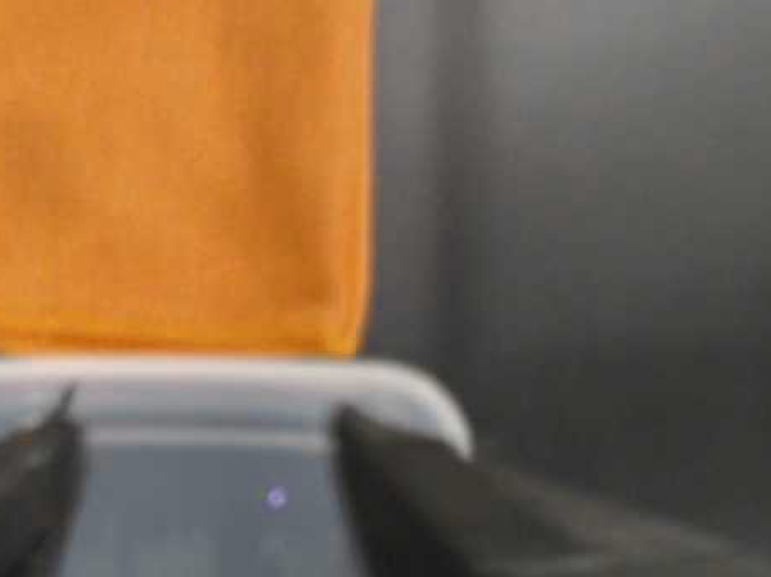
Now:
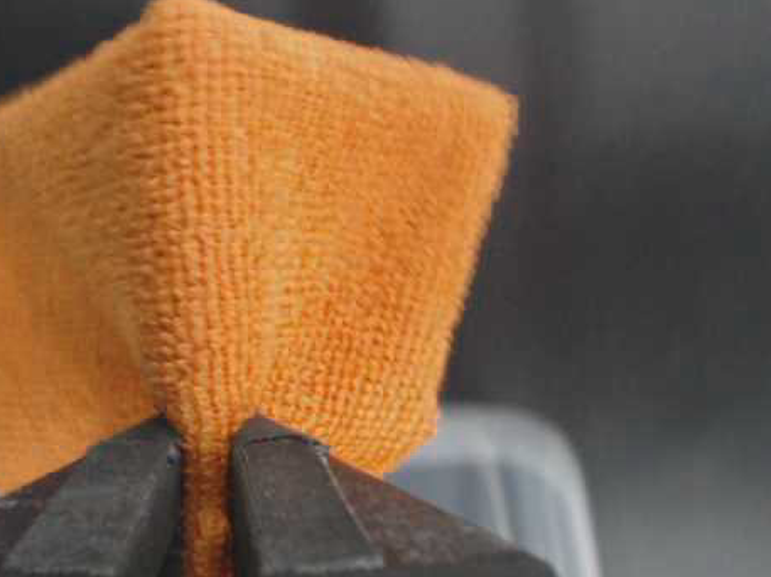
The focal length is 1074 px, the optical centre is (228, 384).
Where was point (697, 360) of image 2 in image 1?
[595, 363]
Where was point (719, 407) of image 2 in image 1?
[618, 413]
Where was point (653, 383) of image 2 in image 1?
[551, 383]
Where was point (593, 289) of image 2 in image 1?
[492, 283]
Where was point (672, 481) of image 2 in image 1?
[570, 487]
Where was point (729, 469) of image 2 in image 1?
[629, 479]
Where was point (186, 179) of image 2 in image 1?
out of view
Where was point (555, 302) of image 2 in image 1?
[454, 294]
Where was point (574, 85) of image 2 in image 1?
[478, 90]
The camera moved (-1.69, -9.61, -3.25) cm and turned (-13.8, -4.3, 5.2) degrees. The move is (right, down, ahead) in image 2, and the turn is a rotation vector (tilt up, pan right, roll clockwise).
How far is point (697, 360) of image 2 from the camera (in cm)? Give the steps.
Same point in image 1: (595, 363)
Lens distortion: small
Without the rotation = (595, 363) rotated by (13.8, 4.3, -5.2) degrees = (688, 53)
Shift in y = 53 - 360 = -307 px
Pixels from centre = 53 - 384 = -331 px
Depth = (focal length * move down - pixels from centre * move ahead) / shift = (1074 * (-9.61) - (-331) * (-3.25)) / (-307) = (-10321.14 - 1075.75) / (-307) = -11396.89 / (-307) = 37.1 cm
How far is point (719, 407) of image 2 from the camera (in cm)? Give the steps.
Same point in image 1: (618, 413)
Lens distortion: small
Without the rotation = (618, 413) rotated by (13.8, 4.3, -5.2) degrees = (713, 106)
Shift in y = 106 - 407 = -301 px
Pixels from centre = 106 - 384 = -278 px
Depth = (focal length * move down - pixels from centre * move ahead) / shift = (1074 * (-9.61) - (-278) * (-3.25)) / (-301) = (-10321.14 - 903.5) / (-301) = -11224.64 / (-301) = 37.3 cm
